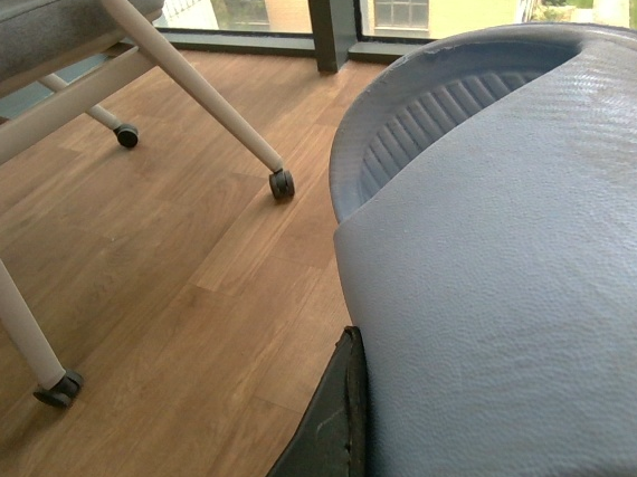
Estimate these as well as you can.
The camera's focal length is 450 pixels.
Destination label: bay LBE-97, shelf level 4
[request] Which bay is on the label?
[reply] Bay LBE-97
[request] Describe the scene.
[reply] A large blue-grey object with a textured surface and a ribbed inner side fills the right of the view. On the left, a piece of furniture with pale legs on dark wheels stands on a brown wood-look floor. Windows with dark frames run along the back.
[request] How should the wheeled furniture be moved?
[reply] Push it slowly and steadily by its frame, since its wheels may let it roll or swivel.
[request] Which of the spot at pixel (108,255) and the point at (40,29) is at the front, depth-wise?
[reply] the point at (40,29)
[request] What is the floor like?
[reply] The floor is brown with a wood-plank look.
[request] Report the point-to-point distance between the point at (40,29) and the caster at (283,183).
[reply] about 17.3 inches
